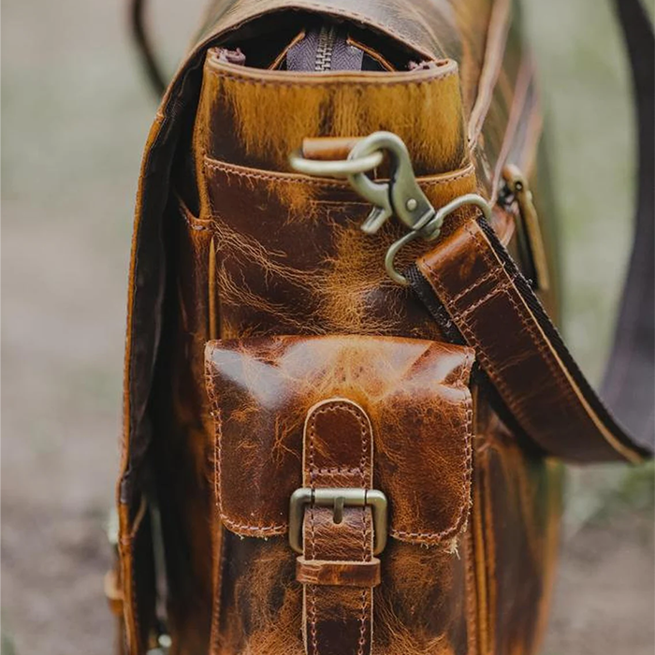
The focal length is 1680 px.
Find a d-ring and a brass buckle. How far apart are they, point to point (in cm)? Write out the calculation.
D-ring: at (335, 165), depth ≈ 61.1 cm
Brass buckle: at (338, 505), depth ≈ 64.3 cm
Difference in the image plane ≈ 12.7 cm
Depth difference = 64.3 - 61.1 = 3.2 cm
Total distance = √(difference in the image plane² + depth difference²) = √(12.7² + 3.2²) = 13.1 cm
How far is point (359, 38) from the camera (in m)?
0.653
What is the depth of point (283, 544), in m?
0.662
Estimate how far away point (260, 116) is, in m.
0.627
